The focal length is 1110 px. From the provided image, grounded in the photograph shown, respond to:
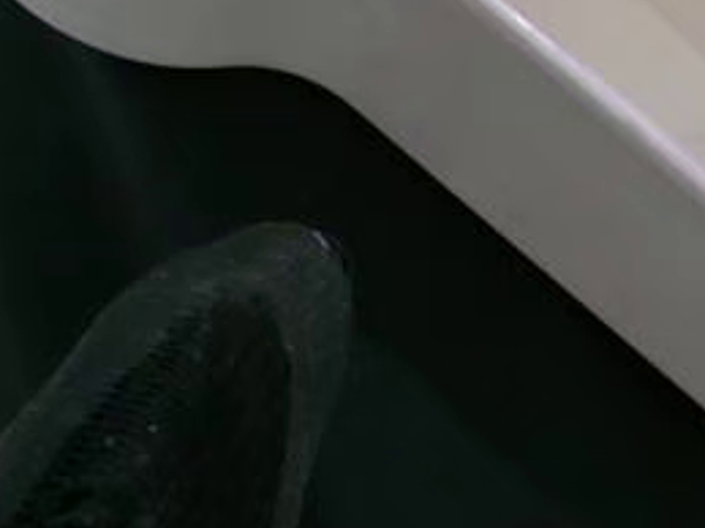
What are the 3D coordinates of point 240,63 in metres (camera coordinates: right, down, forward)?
(-0.014, -0.026, 0.148)

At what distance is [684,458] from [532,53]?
6.1 centimetres

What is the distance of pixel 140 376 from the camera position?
75mm

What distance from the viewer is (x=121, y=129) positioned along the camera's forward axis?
14.6cm

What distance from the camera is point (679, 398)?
14.9cm

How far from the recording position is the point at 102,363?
0.253 feet

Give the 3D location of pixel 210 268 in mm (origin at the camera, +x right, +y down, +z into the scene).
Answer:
(-11, 0, 90)

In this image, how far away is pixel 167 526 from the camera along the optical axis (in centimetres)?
7.2

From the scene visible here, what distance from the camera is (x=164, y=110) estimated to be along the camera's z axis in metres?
0.145

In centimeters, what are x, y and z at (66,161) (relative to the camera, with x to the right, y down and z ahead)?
(-3.6, -1.4, 14.9)

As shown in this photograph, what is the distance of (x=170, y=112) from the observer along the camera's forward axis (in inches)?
5.71

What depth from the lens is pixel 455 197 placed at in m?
0.152

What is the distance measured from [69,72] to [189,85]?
0.051 feet

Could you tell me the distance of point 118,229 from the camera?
5.73 inches
